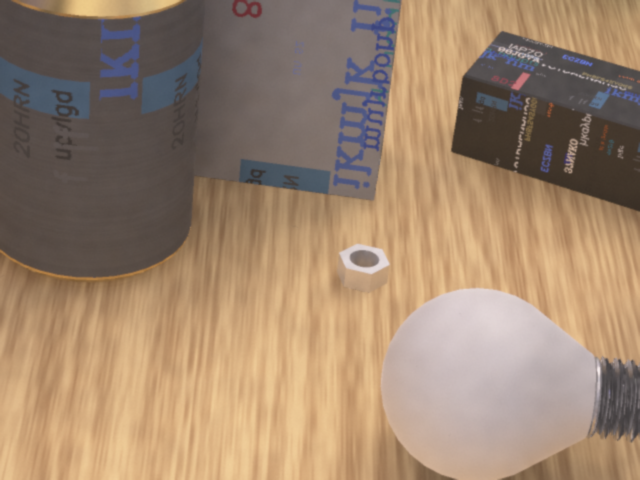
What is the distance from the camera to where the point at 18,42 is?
57.4cm

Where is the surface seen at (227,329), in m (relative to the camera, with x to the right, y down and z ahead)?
(-0.031, 0.030, 0.611)

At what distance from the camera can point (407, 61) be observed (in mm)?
776

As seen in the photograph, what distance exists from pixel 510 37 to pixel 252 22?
0.128 metres

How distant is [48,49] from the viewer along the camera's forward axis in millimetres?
570

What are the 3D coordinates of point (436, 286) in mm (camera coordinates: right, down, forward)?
(41, 17, 642)

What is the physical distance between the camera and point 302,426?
57.3 cm

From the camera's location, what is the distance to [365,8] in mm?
638

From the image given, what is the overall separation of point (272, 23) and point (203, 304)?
0.345 ft

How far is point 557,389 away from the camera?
0.531m

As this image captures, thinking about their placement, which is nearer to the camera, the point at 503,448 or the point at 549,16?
the point at 503,448

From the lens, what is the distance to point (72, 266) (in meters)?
0.616

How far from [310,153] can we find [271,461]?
6.07 inches

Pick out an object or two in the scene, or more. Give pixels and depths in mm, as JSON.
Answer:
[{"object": "nut", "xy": [363, 268], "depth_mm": 632}]

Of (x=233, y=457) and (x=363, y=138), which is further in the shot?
(x=363, y=138)

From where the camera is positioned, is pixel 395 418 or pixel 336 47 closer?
pixel 395 418

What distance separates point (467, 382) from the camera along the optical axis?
523 mm
